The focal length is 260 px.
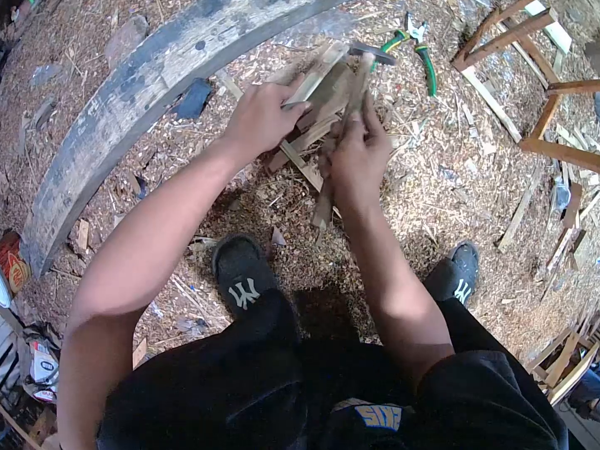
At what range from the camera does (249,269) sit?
468 millimetres

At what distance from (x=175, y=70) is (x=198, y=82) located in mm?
47

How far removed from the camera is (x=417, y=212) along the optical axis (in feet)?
1.449

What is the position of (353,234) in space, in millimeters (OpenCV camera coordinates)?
(64, 11, 302)

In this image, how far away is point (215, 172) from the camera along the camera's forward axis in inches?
10.20

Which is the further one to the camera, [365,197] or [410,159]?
[410,159]

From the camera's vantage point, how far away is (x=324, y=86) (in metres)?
0.344

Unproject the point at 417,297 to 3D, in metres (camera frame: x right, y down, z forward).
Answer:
(0.144, 0.091, 0.286)

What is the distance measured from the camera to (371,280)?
304mm

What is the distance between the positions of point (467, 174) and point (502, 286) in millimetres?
374

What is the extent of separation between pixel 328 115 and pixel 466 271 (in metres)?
0.419

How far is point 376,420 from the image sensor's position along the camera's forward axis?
185 millimetres

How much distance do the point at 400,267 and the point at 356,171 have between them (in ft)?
0.410

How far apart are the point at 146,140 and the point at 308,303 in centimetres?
44.6

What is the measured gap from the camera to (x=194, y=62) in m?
0.288

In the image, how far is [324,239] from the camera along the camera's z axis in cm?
46.6

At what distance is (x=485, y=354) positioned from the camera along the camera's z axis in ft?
0.784

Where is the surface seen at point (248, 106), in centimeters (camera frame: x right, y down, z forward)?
(-6.5, -14.5, 28.7)

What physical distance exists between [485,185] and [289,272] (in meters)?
0.440
